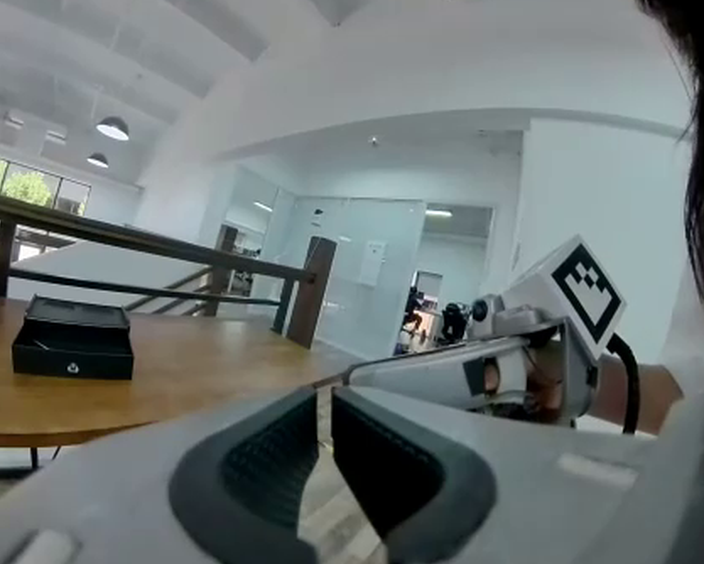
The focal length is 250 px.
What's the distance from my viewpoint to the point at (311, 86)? 1.88 metres
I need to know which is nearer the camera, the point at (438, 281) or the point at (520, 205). The point at (520, 205)
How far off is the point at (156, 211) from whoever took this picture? 3.75 metres
